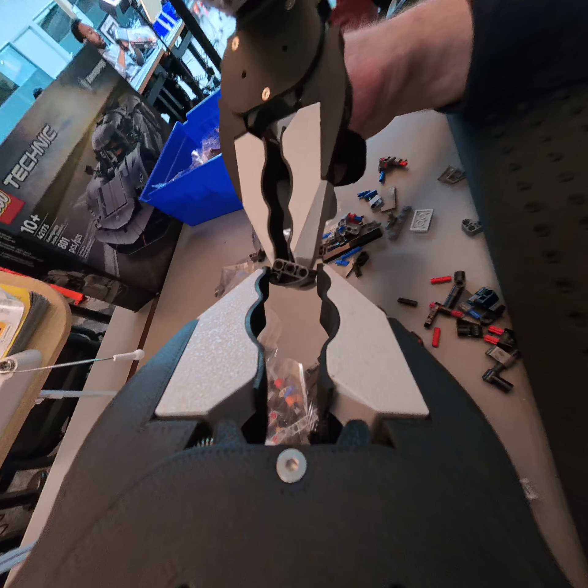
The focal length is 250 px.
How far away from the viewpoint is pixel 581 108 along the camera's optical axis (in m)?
0.194

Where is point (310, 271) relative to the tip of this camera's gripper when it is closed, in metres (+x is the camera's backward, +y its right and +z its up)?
(0.014, 0.009, -0.003)

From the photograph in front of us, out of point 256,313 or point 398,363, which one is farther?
point 256,313

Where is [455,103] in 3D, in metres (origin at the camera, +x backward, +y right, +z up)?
(-0.232, 0.152, 0.179)

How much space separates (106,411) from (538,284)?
0.236 m

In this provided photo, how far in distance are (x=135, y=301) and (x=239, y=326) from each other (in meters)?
0.483

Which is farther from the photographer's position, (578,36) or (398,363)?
(578,36)

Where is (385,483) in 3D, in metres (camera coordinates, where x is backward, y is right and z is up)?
(-0.047, 0.017, -0.036)

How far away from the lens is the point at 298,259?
15.6 cm

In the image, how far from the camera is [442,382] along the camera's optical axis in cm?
7.0

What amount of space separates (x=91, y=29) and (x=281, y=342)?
3869 millimetres

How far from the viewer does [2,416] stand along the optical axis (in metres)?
0.195

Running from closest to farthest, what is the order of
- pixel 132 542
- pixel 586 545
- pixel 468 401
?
pixel 132 542
pixel 468 401
pixel 586 545

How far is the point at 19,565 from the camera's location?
0.373 metres

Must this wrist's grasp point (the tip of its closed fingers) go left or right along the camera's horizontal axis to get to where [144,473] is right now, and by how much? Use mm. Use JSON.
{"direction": "left", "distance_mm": 31}

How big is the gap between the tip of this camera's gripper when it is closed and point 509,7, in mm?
245

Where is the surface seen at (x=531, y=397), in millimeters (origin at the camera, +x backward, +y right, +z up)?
(-161, 155, -68)

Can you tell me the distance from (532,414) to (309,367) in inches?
6.40

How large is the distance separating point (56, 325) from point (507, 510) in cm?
32.1

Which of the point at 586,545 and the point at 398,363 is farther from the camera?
the point at 586,545

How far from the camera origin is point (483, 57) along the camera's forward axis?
0.196 metres

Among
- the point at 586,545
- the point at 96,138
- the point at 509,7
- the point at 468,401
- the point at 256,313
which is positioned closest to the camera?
the point at 468,401

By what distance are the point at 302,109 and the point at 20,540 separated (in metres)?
2.301

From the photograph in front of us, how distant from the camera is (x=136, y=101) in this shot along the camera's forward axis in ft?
1.638

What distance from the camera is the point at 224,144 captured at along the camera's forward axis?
0.172m

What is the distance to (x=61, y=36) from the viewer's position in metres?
4.553

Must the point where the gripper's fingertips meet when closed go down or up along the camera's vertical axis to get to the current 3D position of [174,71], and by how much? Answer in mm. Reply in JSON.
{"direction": "up", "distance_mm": 2133}
